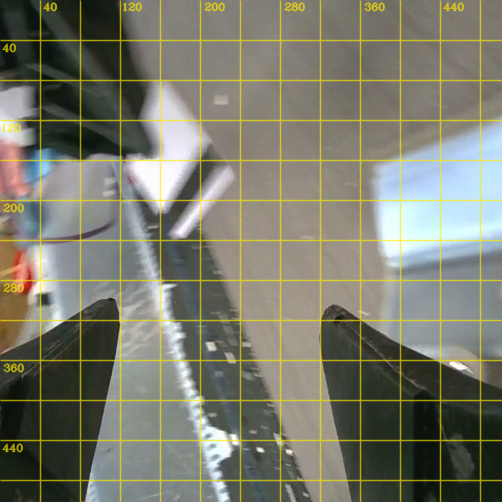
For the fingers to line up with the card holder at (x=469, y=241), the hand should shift 14 cm to the right.
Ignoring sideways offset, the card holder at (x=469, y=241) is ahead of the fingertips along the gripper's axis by 9 cm.
